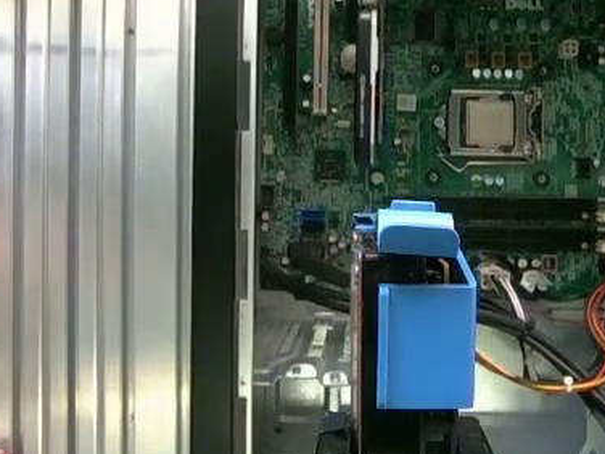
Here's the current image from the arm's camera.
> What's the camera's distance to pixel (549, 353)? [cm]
36.4
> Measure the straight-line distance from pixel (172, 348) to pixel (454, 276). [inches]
14.5
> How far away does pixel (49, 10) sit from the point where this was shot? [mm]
465
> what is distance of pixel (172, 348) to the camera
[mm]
470
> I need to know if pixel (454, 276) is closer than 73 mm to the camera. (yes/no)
no
